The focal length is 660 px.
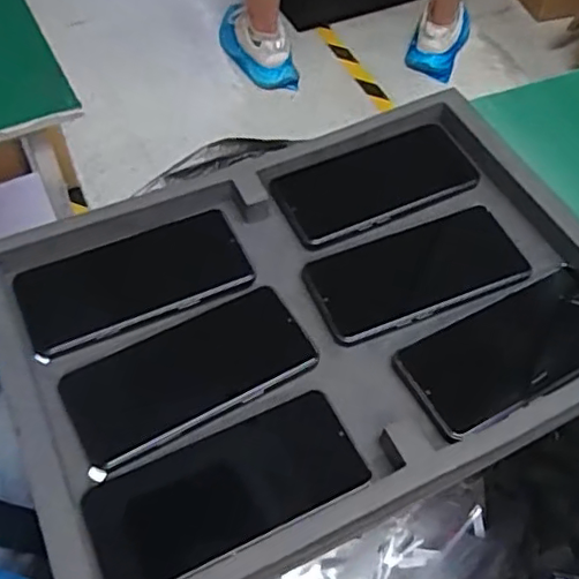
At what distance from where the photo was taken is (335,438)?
417 mm

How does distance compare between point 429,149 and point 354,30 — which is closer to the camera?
point 429,149

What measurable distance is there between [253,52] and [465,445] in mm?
1358

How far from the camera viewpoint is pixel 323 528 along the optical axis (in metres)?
0.380

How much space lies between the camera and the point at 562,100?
878 mm

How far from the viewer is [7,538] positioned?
1.611 ft

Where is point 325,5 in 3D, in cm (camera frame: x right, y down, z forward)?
(9.5, -74.2, 172.6)

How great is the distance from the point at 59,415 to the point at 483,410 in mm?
276

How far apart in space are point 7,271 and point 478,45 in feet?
5.011

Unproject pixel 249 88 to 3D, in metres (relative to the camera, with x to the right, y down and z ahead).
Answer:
(-0.095, -0.482, 1.584)

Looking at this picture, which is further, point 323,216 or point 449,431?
point 323,216

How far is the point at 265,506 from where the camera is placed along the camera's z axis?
1.284 feet

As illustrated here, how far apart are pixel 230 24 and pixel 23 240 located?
129.2 cm

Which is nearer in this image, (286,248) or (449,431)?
(449,431)

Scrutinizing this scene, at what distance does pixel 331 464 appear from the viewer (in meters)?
0.406

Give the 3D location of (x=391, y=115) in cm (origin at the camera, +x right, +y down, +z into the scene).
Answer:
(9.0, -15.3, 58.0)

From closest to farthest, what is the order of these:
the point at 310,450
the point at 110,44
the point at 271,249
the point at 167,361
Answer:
the point at 310,450 → the point at 167,361 → the point at 271,249 → the point at 110,44

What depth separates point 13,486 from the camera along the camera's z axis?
51.4cm

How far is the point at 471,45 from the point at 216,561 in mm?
1626

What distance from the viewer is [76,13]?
5.855 feet

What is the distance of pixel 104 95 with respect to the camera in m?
1.566

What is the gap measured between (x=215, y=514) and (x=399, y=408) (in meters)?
0.140

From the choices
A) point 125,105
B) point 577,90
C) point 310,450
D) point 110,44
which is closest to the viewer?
point 310,450
